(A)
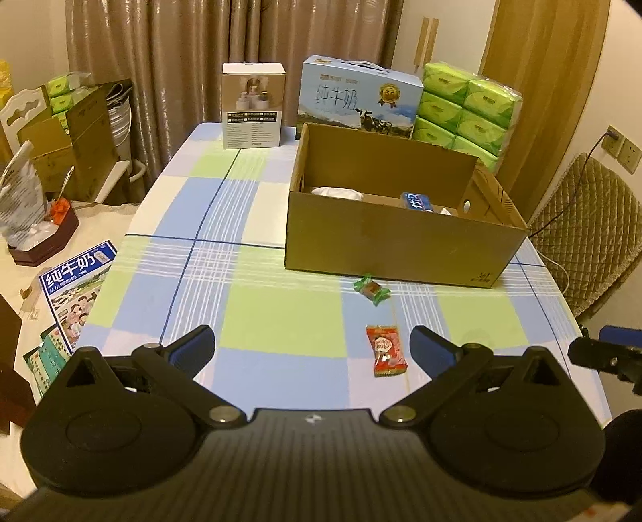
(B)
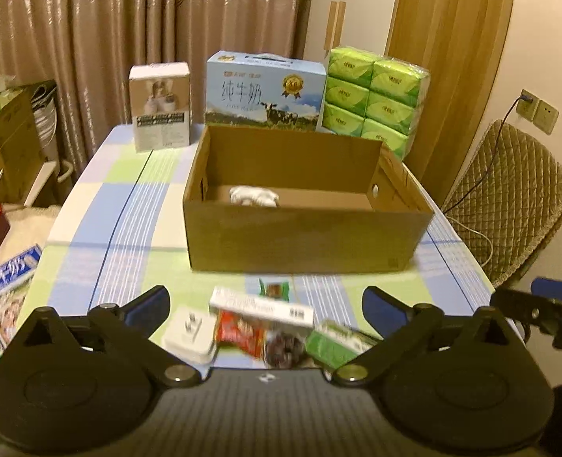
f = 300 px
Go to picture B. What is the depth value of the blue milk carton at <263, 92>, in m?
roughly 0.629 m

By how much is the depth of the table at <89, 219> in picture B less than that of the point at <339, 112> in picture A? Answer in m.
0.193 m

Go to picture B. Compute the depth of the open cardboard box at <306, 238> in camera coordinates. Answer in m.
roughly 0.383 m

